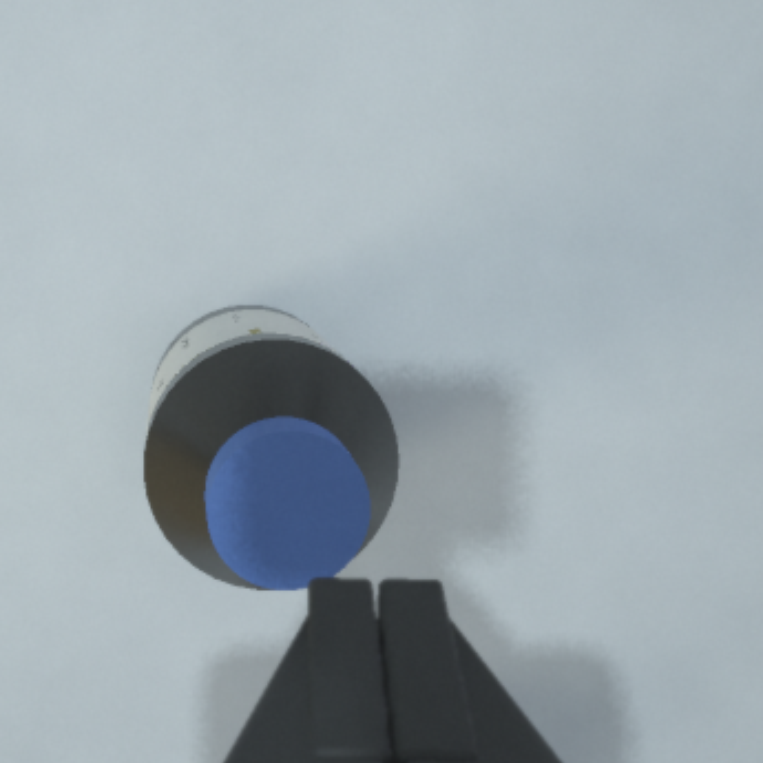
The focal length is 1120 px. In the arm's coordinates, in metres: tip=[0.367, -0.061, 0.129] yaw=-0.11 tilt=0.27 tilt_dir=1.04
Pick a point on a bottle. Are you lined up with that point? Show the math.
Bottle: at (266, 450)
Going straight down, the gripper lands at: (310, 503)
Offset right in the image ≈ -0.008 m
Offset up in the image ≈ 0.010 m
Image right, in the arm's axes = (cos(yaw), sin(yaw)) = (cos(-0.11), sin(-0.11)) = (0.994, -0.110)
Image up, in the arm's axes = (-sin(yaw), cos(yaw)) = (0.110, 0.994)
Move = offset right × image right + offset up × image up = -0.008 × (0.994, -0.110) + 0.010 × (0.110, 0.994) = (-0.007, 0.011) m
Goal = tip + move = (0.367, -0.061) + (-0.007, 0.011) = (0.360, -0.050) m
Length of the move = √((-0.007)² + 0.011²) = 0.013 m
Lined up (within 0.02 m)? 0.013 < 0.02, so yes
